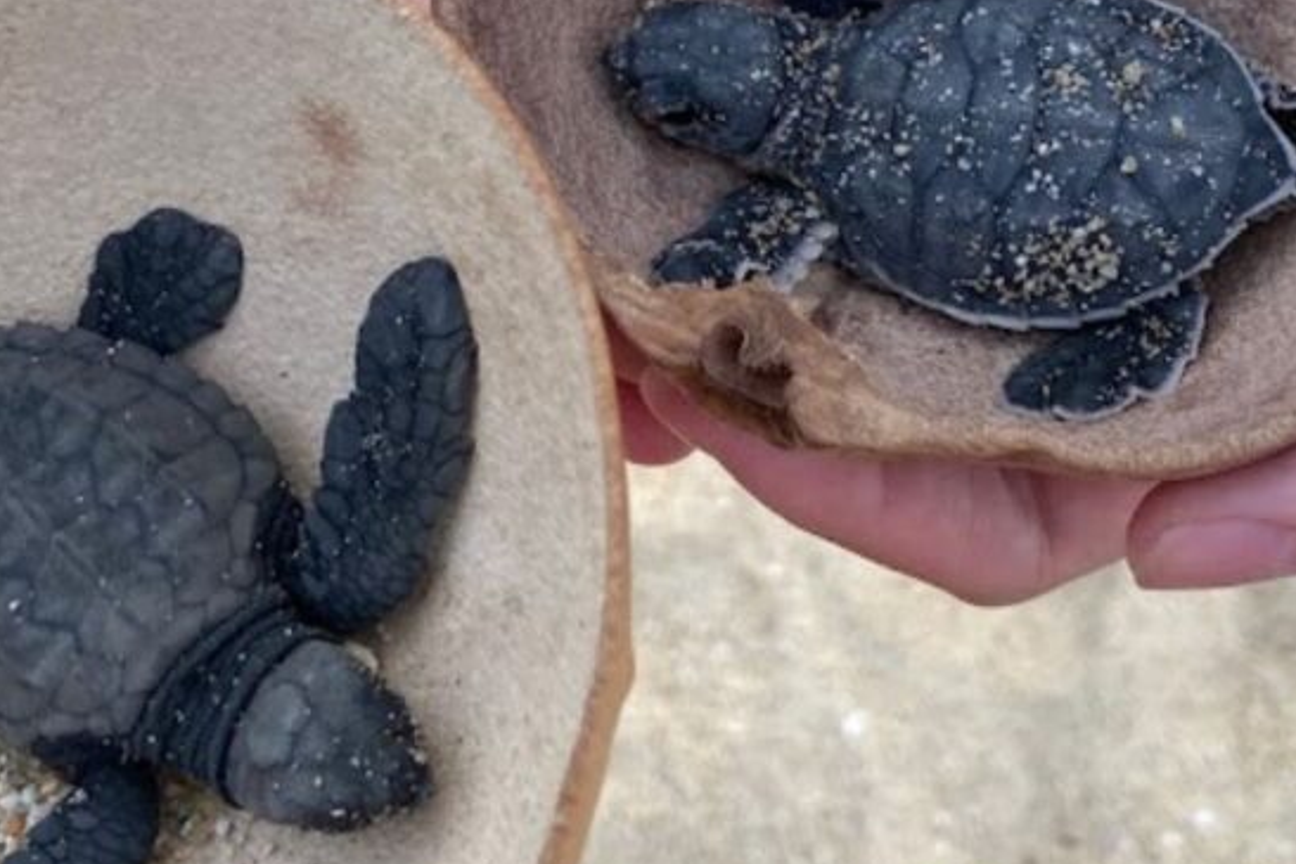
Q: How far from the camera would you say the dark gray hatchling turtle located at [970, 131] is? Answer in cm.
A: 27.6
